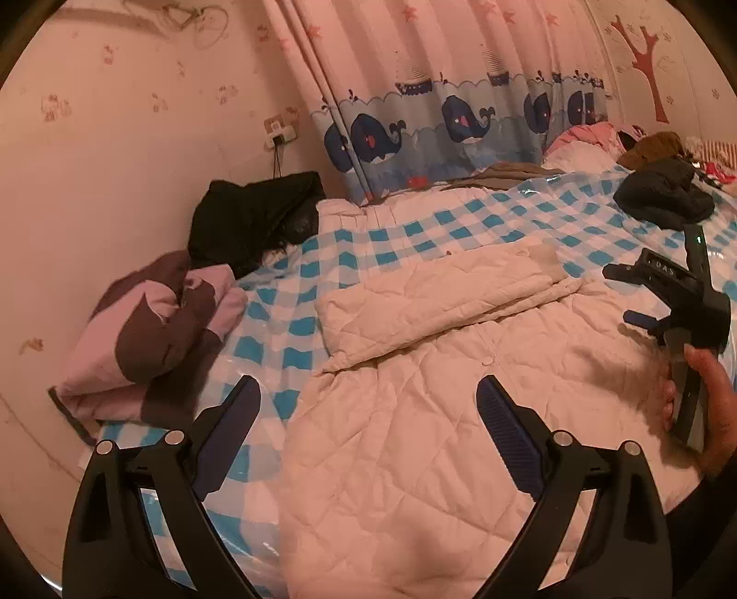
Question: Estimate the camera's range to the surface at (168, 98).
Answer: 72.5 centimetres

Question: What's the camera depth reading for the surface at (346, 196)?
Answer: 115.2 centimetres

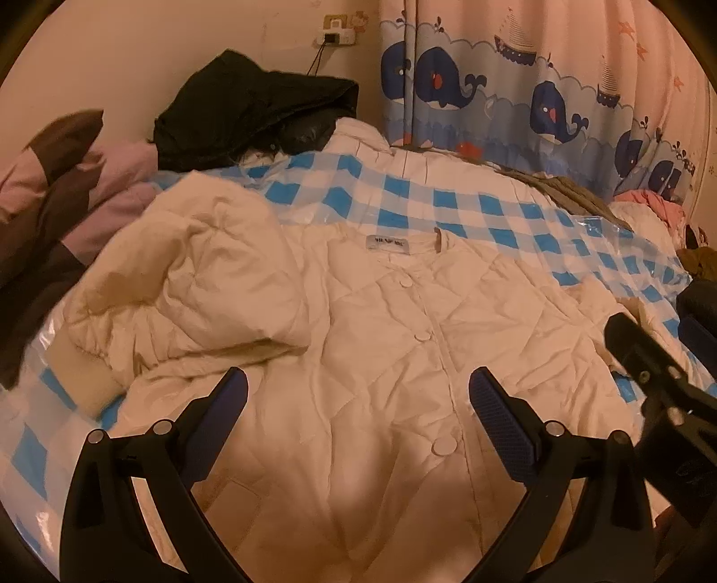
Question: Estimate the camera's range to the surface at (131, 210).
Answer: 24.2 centimetres

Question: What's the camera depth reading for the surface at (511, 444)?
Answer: 6.7 centimetres

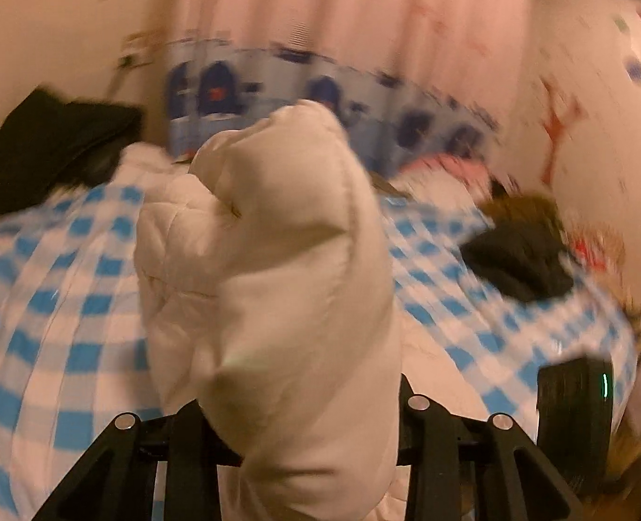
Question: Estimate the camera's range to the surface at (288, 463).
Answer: 5.9 centimetres

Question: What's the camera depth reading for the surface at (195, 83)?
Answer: 78.2 centimetres

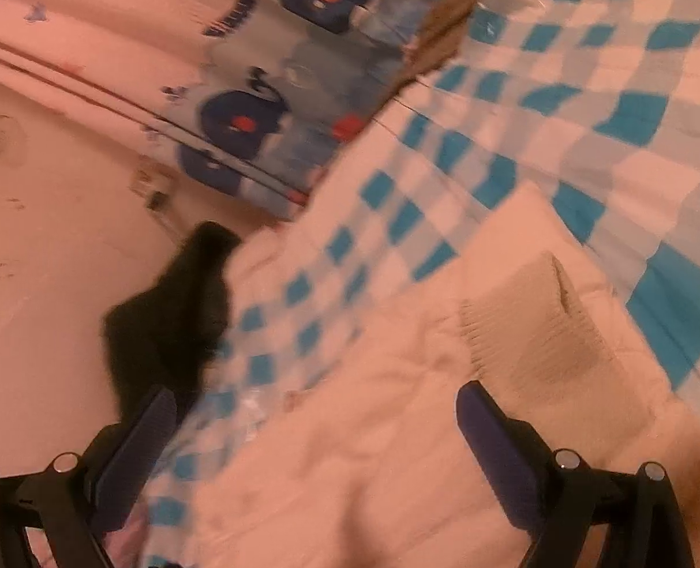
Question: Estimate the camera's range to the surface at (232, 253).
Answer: 85.4 centimetres

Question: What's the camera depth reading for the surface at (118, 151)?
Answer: 96.2 centimetres

